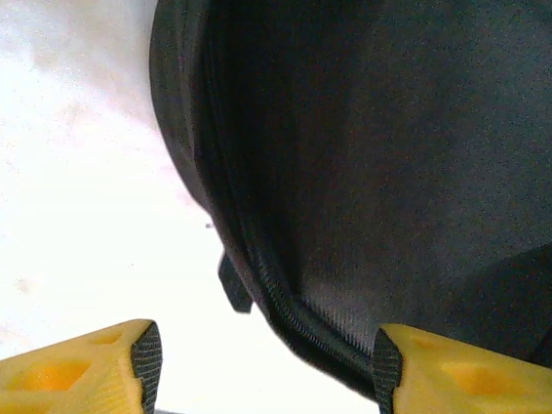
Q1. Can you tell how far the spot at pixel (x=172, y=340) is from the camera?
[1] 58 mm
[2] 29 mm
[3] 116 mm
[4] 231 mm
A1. 4

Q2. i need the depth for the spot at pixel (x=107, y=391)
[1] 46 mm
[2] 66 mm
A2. 2

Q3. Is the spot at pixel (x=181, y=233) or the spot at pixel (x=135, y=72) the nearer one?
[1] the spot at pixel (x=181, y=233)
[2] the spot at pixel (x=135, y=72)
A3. 2

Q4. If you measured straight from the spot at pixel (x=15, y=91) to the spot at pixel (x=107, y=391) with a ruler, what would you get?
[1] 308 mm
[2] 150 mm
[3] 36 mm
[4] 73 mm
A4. 2

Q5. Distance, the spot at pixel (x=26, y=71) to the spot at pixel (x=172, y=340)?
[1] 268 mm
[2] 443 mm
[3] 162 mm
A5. 3

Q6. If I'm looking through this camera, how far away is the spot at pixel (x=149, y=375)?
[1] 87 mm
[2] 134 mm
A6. 1

